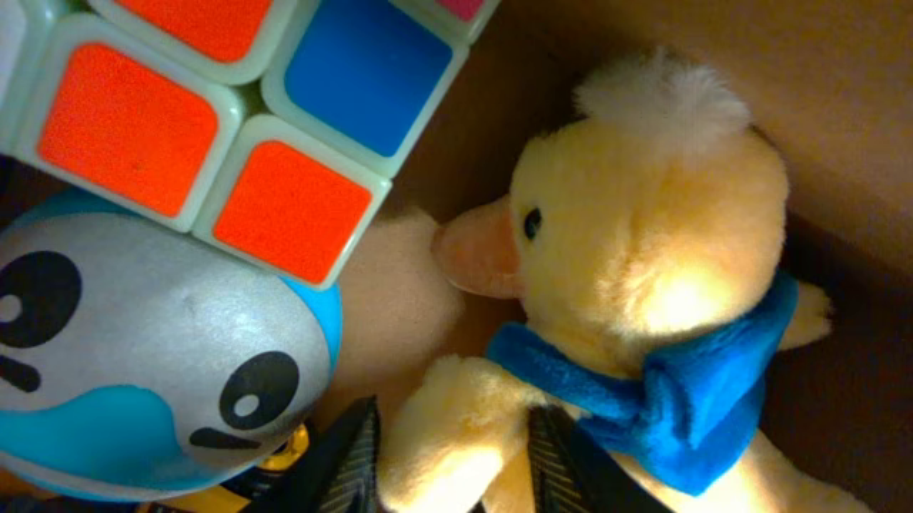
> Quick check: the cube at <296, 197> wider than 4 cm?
no
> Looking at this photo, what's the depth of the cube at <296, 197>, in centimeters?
approximately 5.7 cm
